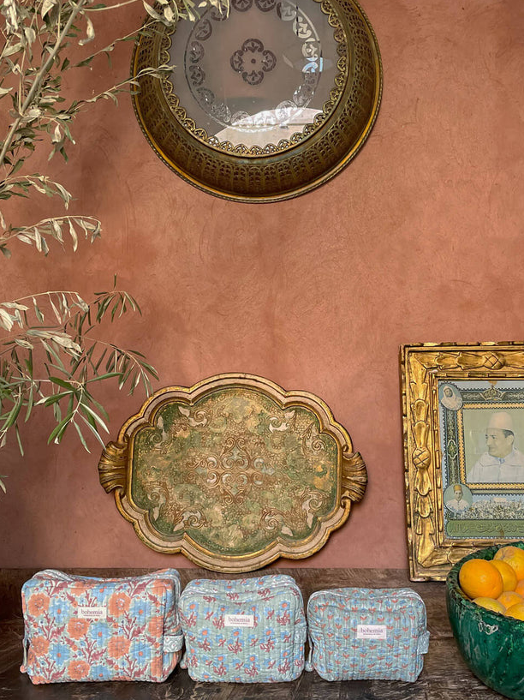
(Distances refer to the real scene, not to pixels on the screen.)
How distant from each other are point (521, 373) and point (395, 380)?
265 mm

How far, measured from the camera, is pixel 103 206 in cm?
157

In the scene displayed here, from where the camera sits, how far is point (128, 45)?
1604mm

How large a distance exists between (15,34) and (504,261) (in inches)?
42.3

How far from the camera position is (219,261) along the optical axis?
1.55m

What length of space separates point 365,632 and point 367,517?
44 cm

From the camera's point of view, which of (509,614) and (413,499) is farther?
(413,499)

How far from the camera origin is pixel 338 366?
153 cm

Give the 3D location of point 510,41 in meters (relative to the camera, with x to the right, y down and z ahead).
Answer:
(0.56, -0.69, 1.55)

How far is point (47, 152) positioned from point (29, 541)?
2.93 ft

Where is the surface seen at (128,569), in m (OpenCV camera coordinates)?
(-0.29, 0.48, 1.47)

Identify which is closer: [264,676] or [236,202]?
[264,676]

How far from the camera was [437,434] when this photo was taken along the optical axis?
1.46 meters

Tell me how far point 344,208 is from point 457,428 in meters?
0.55

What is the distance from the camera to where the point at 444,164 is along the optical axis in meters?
1.55

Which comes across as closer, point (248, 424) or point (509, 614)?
point (509, 614)

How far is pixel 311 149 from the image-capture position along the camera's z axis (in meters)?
1.50

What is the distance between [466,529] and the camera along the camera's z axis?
4.68 ft

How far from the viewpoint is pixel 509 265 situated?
1525mm

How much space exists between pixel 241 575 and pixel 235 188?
85 cm

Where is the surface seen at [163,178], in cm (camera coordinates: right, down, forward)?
(-23, -40, 157)
